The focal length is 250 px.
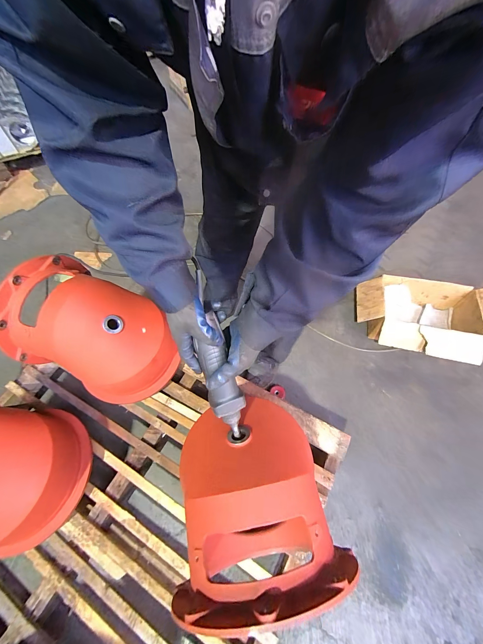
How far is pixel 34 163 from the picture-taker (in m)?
1.828

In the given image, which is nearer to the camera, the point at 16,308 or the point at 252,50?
the point at 252,50

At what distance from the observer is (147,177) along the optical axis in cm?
32.3

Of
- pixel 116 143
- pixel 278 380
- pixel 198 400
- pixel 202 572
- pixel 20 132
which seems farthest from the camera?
pixel 20 132

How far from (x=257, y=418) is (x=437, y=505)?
71.1 centimetres

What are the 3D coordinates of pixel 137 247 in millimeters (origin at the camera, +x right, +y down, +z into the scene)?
(-141, -97, 340)

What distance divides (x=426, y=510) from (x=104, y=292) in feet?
3.857

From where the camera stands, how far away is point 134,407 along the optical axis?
0.823m

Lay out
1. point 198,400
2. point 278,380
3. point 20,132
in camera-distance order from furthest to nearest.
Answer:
point 20,132
point 278,380
point 198,400

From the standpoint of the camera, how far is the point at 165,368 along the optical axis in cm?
81.2

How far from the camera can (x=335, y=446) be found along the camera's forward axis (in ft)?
2.471

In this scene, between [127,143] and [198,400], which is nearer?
[127,143]

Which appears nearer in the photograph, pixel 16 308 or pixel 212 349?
pixel 212 349

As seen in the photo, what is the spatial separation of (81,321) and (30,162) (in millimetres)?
1952

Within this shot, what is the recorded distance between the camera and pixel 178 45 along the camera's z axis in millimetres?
227

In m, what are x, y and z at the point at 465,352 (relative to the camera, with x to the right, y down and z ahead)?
(0.778, 0.113, 0.907)

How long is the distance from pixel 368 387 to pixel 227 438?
68.0 centimetres

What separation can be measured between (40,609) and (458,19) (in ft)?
3.942

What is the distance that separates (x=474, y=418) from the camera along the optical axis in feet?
3.124

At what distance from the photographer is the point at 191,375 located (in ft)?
2.905

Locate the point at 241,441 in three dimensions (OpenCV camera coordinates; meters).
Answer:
(-0.001, 0.251, 0.520)

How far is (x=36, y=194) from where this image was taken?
166.3 cm

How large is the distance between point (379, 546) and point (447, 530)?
0.212m
